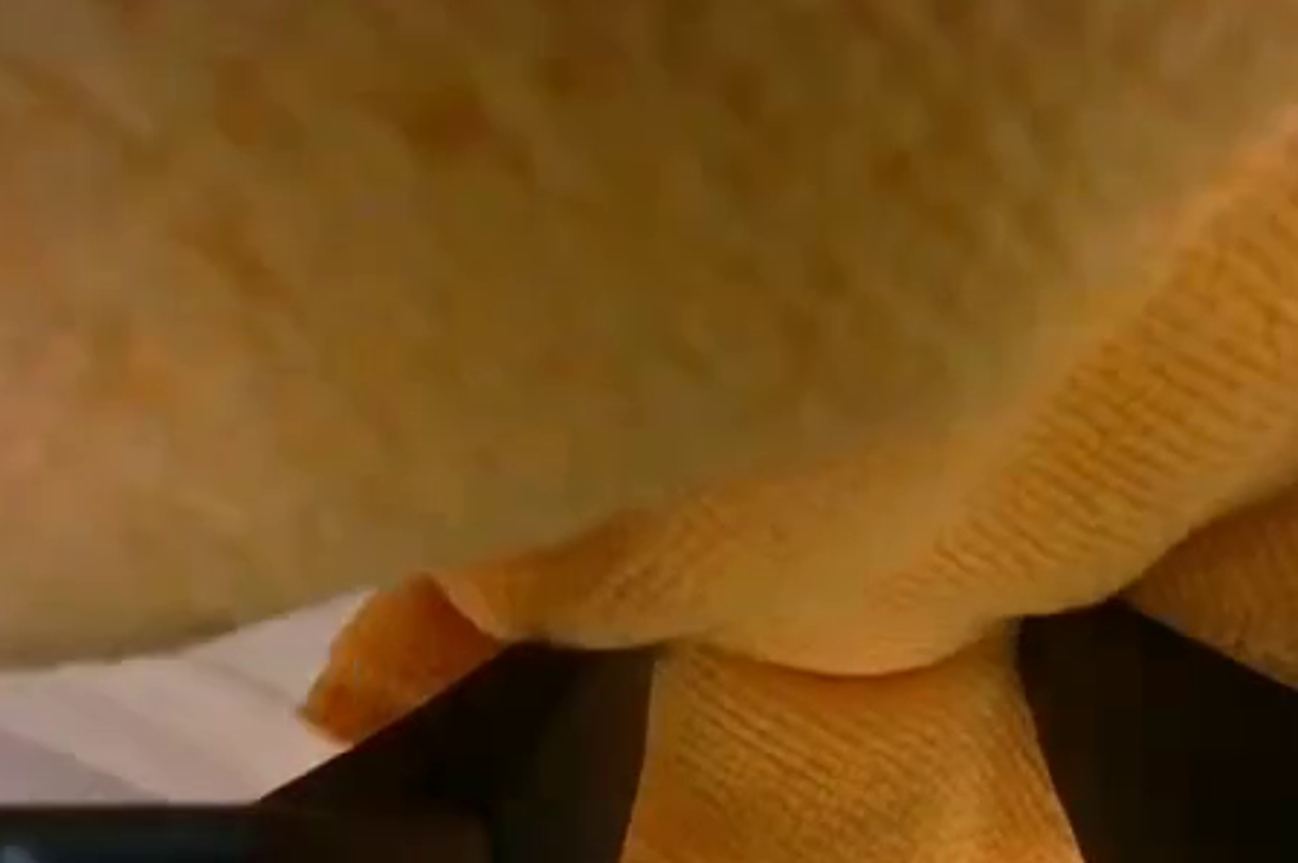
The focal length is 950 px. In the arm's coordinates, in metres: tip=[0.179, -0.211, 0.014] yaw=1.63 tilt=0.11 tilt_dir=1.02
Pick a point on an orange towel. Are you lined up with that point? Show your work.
Orange towel: pixel (804, 499)
Spot straight below the gripper: (853, 605)
Offset right in the picture ≈ -0.010 m
Offset up in the picture ≈ 0.025 m
Picture right, in the arm's axes = (cos(yaw), sin(yaw)) = (cos(1.63), sin(1.63)) = (-0.059, 0.998)
Picture up, in the arm's axes = (-sin(yaw), cos(yaw)) = (-0.998, -0.059)
Move = offset right × picture right + offset up × picture up = -0.010 × (-0.059, 0.998) + 0.025 × (-0.998, -0.059) = (-0.024, -0.011) m
New position = tip + move = (0.179, -0.211) + (-0.024, -0.011) = (0.155, -0.222) m
Distance to move = √((-0.024)² + (-0.011)²) = 0.026 m
Lined up (within 0.02 m)? 0.026 ≥ 0.02, so no
